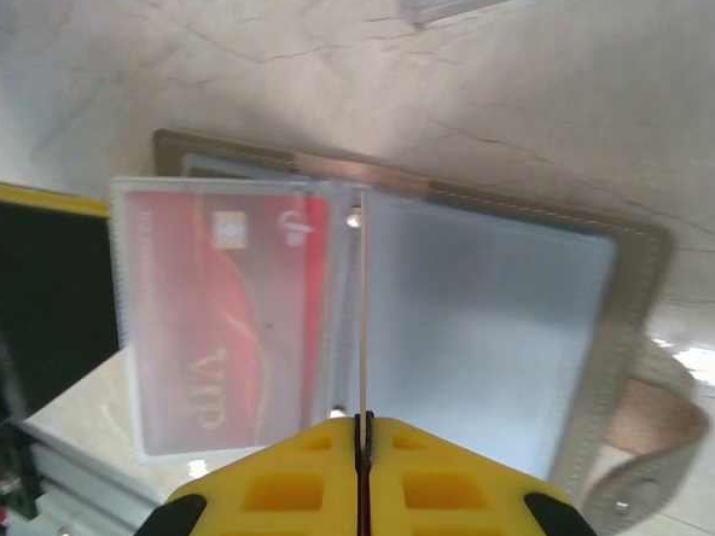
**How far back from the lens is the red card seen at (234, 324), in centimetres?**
14 cm

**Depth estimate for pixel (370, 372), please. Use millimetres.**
154 mm

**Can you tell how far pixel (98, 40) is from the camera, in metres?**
0.17 m

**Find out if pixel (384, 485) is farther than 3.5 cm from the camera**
yes

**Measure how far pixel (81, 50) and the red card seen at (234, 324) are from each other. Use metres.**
0.12 m

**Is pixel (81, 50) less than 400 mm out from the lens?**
yes

